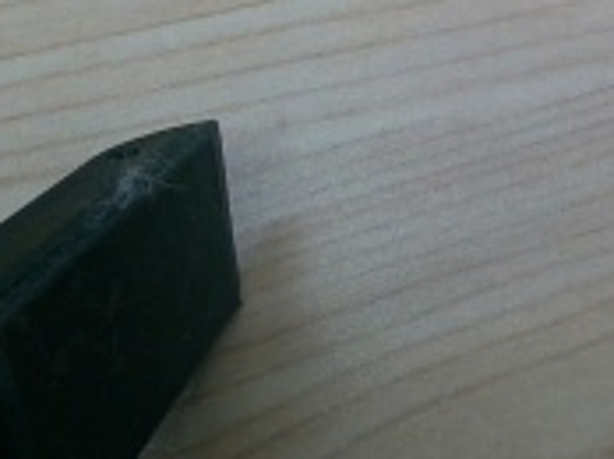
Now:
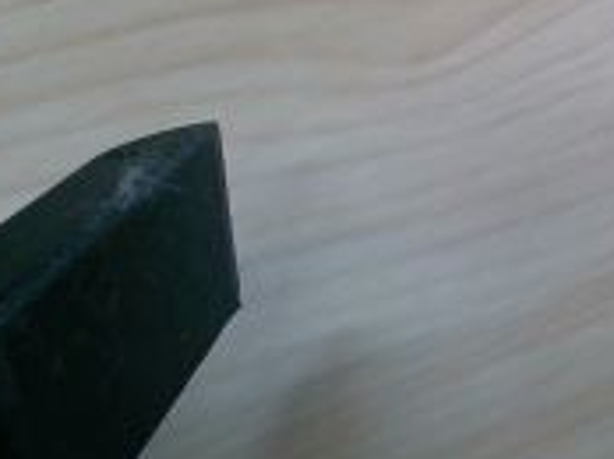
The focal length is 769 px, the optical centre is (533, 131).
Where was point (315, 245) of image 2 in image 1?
out of view
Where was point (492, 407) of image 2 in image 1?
out of view
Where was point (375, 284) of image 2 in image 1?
out of view
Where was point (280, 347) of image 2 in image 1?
[567, 60]
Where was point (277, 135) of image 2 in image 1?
out of view
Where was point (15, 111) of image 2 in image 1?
out of view
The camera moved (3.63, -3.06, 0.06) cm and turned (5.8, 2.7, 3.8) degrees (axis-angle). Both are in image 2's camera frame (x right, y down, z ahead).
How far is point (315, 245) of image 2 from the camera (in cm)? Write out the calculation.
In image 1: out of view, so can't triangulate
Depth by eye ≈ 11.9 cm
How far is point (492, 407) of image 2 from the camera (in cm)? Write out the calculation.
In image 1: out of view, so can't triangulate
Depth by eye ≈ 10.8 cm
